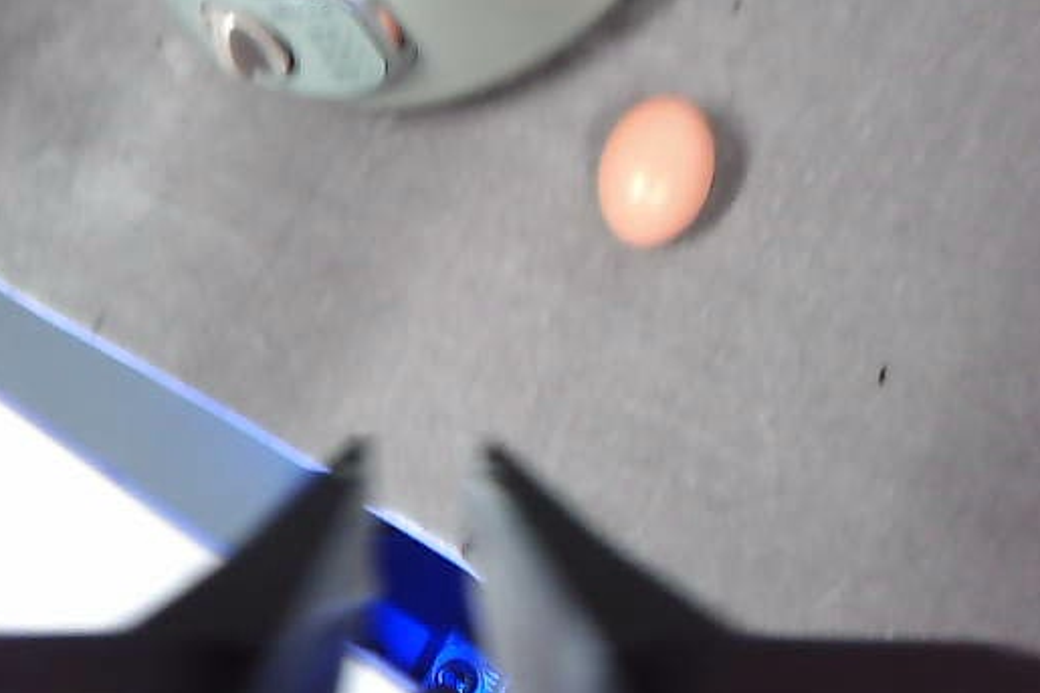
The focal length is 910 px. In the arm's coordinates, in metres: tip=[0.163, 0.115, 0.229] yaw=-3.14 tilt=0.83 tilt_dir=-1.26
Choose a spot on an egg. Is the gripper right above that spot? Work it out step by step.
Egg: pixel (657, 158)
Where the gripper would land: (608, 588)
Error right in the picture ≈ 0.033 m
Error up in the picture ≈ 0.150 m
Picture right, in the arm's axes = (cos(yaw), sin(yaw)) = (cos(-3.14), sin(-3.14)) = (-1.000, -0.002)
Picture up, in the arm's axes = (-sin(yaw), cos(yaw)) = (0.002, -1.000)
Move = error right × picture right + error up × picture up = 0.033 × (-1.000, -0.002) + 0.150 × (0.002, -1.000) = (-0.033, -0.150) m
Goal = tip + move = (0.163, 0.115) + (-0.033, -0.150) = (0.130, -0.035) m
Length of the move = √((-0.033)² + (-0.150)²) = 0.154 m
Lined up (within 0.02 m)? 0.154 ≥ 0.02, so no
